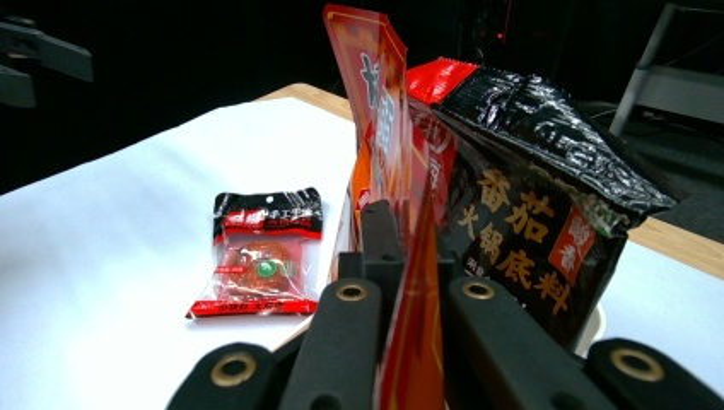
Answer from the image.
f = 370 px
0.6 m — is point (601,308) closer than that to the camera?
Yes.

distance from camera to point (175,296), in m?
0.341

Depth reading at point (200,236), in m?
0.399

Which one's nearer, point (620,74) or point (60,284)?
point (60,284)

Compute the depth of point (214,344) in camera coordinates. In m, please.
0.302

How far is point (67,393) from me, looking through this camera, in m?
0.278

